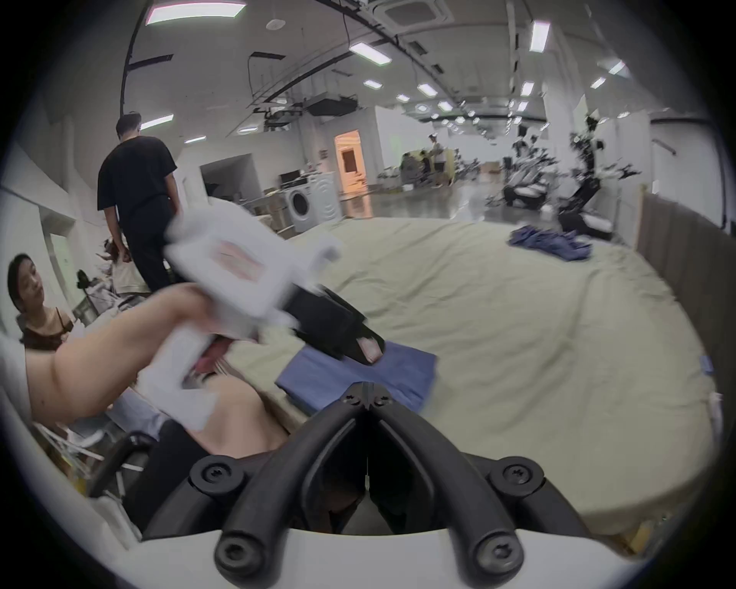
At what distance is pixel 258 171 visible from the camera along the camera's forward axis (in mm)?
5987

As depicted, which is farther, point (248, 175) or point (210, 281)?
point (248, 175)

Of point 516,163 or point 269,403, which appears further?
point 516,163

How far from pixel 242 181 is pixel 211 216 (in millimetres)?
8637

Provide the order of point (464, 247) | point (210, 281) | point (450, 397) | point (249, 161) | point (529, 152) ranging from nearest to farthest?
point (210, 281)
point (450, 397)
point (464, 247)
point (529, 152)
point (249, 161)

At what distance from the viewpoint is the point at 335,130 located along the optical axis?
6613mm

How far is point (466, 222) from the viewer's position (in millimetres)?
1016

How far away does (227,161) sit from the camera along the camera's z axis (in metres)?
5.217

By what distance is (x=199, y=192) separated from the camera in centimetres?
468.8

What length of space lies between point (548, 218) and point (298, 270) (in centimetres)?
378.3

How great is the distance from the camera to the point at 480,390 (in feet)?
0.929

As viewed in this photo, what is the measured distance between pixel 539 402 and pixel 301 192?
10.768 ft

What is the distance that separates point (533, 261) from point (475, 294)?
32.2 cm

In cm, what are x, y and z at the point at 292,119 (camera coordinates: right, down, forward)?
(-273.4, -637.5, 591.5)

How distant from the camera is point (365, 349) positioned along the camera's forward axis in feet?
0.717

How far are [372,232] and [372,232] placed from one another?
1.5cm

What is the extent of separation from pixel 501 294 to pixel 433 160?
24.551ft

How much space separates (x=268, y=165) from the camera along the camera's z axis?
20.328 ft

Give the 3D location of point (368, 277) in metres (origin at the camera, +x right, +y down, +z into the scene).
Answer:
(0.003, -0.052, 0.642)

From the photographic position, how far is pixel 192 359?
5.27 inches

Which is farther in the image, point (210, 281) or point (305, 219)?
point (305, 219)

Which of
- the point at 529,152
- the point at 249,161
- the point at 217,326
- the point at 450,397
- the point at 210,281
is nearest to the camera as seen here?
the point at 210,281

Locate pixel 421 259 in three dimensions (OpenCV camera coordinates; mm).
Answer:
(178, -115, 696)
